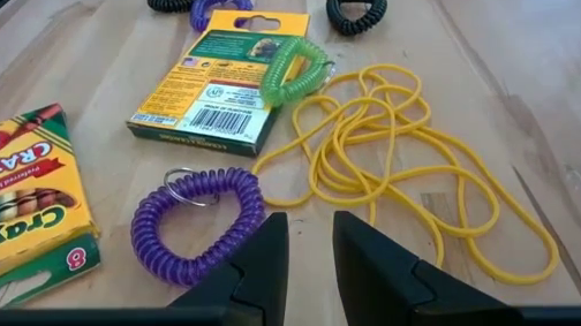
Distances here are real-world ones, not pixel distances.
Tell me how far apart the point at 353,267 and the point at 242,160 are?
0.342ft

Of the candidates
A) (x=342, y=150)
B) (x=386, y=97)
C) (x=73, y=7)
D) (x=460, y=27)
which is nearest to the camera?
(x=342, y=150)

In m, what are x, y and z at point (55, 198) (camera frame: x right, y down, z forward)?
(-0.101, 0.015, 0.158)

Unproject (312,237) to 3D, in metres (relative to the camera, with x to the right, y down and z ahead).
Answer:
(0.009, 0.030, 0.150)

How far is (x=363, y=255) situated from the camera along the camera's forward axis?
79mm

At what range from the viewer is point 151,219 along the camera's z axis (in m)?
0.150

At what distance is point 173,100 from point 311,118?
0.244 feet

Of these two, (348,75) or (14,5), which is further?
(14,5)

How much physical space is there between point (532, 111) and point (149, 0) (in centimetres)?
28.1

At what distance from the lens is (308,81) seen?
0.201 metres

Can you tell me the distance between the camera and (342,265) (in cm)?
9.4

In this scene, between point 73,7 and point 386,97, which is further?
point 73,7

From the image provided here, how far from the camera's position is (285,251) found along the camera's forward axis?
0.274ft

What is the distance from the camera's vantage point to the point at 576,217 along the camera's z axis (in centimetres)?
14.9

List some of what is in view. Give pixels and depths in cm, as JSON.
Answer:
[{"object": "green coil", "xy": [296, 68], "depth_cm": 21.2}]

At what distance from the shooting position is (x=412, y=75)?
0.217 m

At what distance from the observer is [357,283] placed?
3.26 inches

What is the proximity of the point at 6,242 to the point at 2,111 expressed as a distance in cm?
11.7
